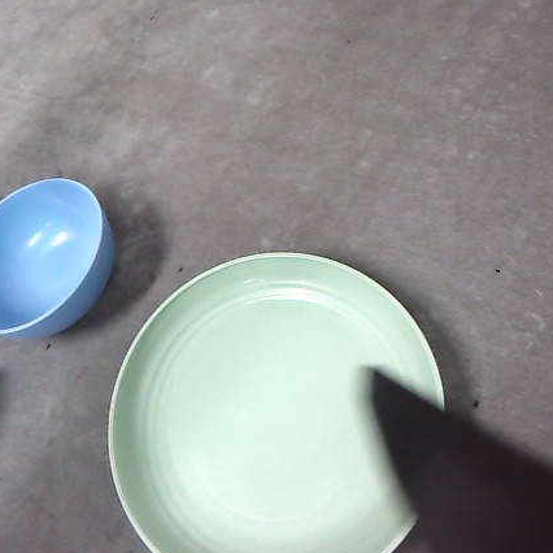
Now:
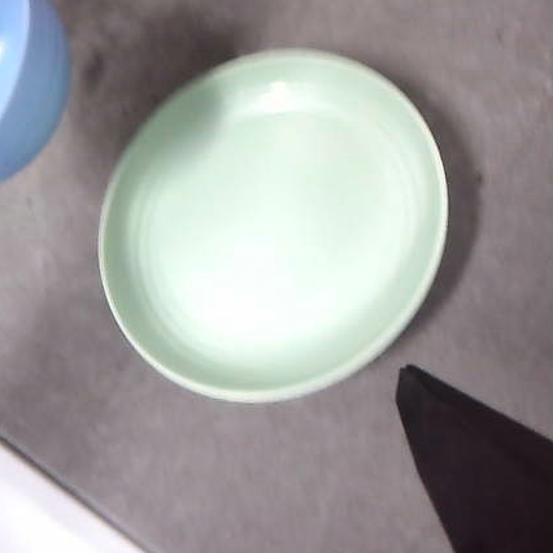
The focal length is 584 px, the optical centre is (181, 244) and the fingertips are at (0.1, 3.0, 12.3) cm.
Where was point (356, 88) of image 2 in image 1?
[363, 296]
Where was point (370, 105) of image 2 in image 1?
[375, 313]
